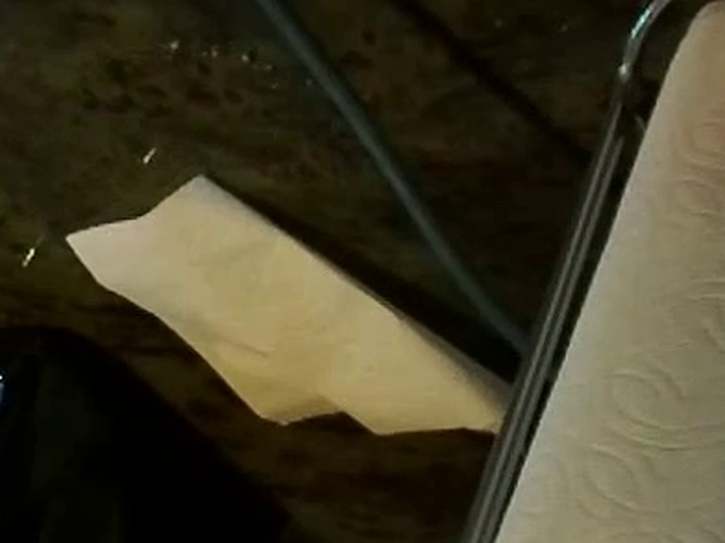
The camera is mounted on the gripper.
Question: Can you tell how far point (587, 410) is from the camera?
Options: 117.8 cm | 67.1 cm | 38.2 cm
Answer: 38.2 cm

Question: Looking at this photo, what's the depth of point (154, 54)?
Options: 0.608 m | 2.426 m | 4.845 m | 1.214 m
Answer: 0.608 m

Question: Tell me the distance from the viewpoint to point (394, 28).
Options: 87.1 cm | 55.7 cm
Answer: 55.7 cm

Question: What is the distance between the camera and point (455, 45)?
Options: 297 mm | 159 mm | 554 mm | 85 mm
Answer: 554 mm

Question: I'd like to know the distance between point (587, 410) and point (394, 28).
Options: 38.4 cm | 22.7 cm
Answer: 22.7 cm

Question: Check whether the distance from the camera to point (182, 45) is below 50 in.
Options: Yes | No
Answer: Yes

